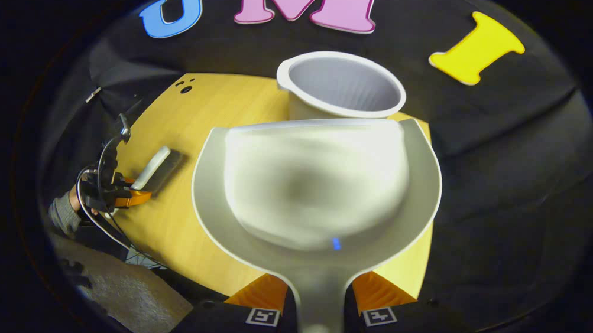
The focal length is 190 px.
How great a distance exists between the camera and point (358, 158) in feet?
0.568

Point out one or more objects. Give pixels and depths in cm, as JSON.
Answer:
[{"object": "white ribbed garbage bin", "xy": [342, 87], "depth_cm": 42.8}, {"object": "grey-white dustpan", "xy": [316, 181], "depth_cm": 17.5}]

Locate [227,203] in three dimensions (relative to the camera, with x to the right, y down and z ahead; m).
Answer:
(-0.067, 0.040, 0.172)

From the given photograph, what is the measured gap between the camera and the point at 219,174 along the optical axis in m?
0.180

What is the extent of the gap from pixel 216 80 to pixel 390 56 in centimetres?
66.2

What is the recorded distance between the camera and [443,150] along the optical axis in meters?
0.611

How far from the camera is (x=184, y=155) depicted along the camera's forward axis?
49.1 centimetres

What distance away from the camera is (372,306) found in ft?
0.218

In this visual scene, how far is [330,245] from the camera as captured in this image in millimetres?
147

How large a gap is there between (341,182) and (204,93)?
71.1cm

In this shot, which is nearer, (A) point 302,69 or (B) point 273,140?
(B) point 273,140

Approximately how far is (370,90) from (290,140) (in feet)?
1.060

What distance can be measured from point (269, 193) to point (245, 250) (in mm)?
65

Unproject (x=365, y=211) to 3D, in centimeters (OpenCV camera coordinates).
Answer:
(6.1, 4.6, 15.7)

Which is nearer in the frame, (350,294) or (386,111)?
(350,294)

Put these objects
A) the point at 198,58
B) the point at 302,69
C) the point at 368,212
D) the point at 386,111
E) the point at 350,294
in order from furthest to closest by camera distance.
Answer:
the point at 198,58 > the point at 302,69 > the point at 386,111 > the point at 368,212 > the point at 350,294

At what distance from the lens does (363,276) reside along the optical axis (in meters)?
0.100

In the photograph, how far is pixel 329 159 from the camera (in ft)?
0.581
